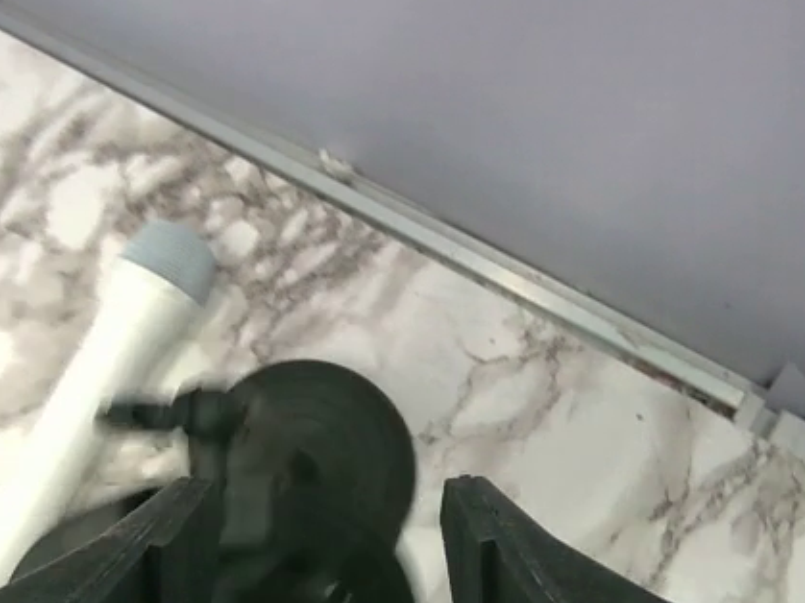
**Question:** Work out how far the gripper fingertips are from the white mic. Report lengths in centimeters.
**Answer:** The Euclidean distance from the gripper fingertips to the white mic is 24.3 cm.

